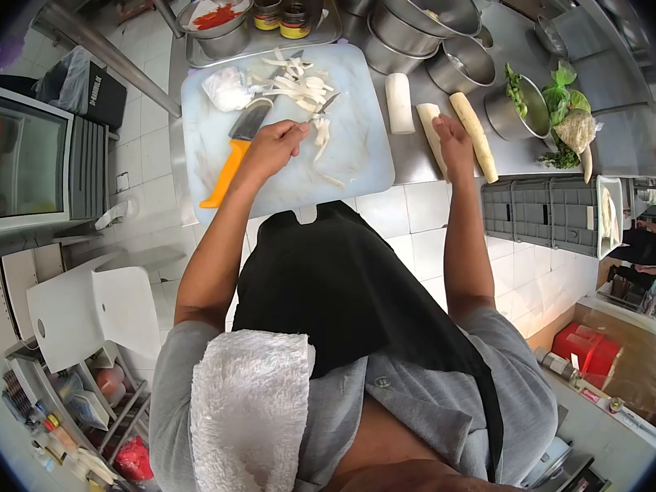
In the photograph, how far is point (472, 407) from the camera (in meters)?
0.148

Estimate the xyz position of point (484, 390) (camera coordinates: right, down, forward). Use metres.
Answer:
(0.136, 0.125, 0.161)

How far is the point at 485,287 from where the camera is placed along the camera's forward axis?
0.348m

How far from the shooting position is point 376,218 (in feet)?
4.551

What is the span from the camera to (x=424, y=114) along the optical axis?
1.495ft

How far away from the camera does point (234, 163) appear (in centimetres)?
40.1

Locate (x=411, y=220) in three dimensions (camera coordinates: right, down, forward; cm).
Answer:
(46.4, -14.3, 135.0)

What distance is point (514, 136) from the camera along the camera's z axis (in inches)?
20.25

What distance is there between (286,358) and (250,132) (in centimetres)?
39.5

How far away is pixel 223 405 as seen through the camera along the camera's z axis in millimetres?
116

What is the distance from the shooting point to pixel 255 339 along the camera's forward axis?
164mm

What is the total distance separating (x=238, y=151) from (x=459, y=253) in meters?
0.409

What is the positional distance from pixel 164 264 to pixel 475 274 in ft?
4.730

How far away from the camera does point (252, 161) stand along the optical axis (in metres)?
0.336

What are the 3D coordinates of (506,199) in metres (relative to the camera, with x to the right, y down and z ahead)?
(1.031, -0.271, 1.176)

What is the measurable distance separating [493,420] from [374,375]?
116mm
